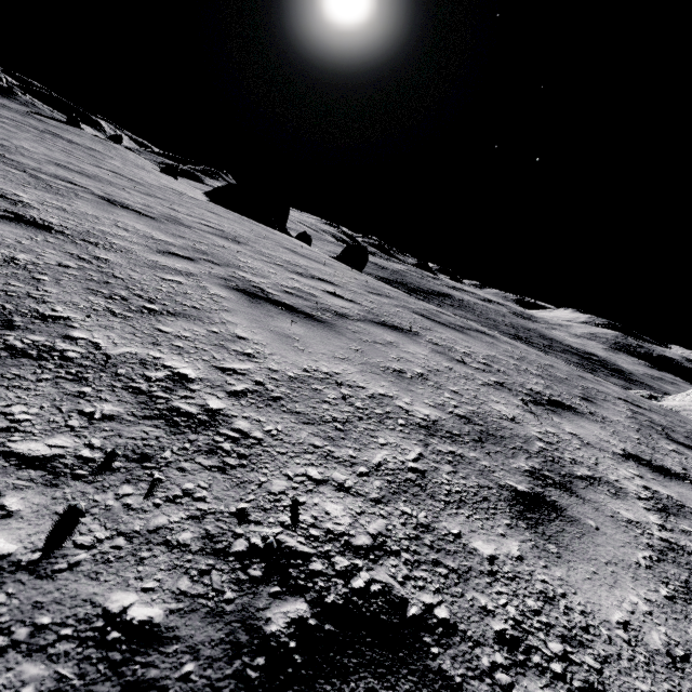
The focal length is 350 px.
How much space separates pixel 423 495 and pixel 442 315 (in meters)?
7.12

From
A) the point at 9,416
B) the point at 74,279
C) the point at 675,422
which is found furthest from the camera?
the point at 675,422

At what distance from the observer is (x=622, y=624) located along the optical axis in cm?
124

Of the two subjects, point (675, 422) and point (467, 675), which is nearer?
point (467, 675)

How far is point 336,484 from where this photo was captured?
4.55 ft

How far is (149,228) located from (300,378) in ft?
13.6

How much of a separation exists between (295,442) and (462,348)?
410cm

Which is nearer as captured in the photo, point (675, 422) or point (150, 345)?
point (150, 345)

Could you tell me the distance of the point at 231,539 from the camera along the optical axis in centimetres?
101

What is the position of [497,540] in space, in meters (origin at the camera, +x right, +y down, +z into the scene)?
(0.63, 0.80, 1.43)

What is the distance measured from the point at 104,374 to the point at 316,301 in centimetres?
308

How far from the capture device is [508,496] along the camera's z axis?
1.76 meters

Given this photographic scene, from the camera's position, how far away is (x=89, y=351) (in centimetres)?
162

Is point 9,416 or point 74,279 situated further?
point 74,279

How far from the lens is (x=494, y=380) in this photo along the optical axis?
402 cm

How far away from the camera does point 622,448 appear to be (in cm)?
336

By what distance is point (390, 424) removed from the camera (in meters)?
2.03

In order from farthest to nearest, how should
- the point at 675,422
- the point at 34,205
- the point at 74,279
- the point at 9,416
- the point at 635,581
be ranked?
the point at 675,422 > the point at 34,205 > the point at 74,279 > the point at 635,581 > the point at 9,416

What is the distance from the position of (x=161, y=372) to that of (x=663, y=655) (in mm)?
2240

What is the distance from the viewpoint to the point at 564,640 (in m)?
1.10

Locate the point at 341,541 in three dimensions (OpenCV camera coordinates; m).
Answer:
(-0.02, 0.65, 1.14)

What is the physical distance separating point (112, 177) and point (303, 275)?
791 centimetres

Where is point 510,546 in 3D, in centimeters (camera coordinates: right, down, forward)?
(68, 82, 142)
